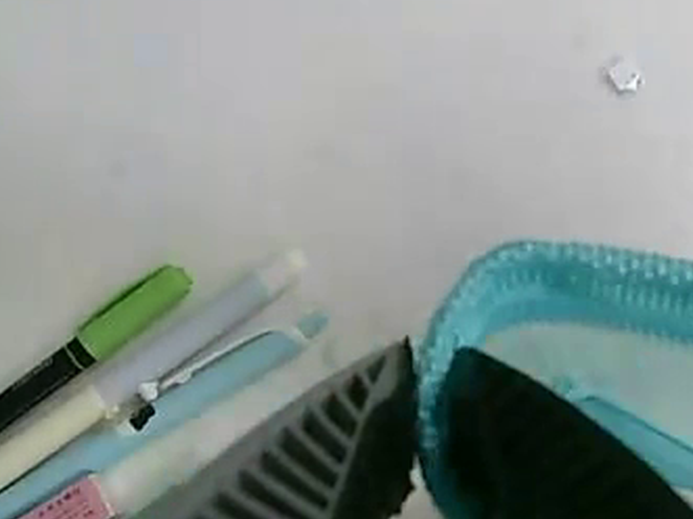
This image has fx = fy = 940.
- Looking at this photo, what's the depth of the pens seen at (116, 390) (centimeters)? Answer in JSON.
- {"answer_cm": 34.5}
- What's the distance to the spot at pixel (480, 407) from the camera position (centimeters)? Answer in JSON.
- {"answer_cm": 12.6}
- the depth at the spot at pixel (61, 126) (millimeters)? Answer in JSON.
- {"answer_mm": 381}
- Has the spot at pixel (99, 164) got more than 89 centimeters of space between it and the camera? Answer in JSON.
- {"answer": false}
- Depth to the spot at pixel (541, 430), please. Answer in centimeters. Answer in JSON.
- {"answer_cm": 11.8}
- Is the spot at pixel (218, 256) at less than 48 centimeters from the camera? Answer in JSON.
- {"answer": true}
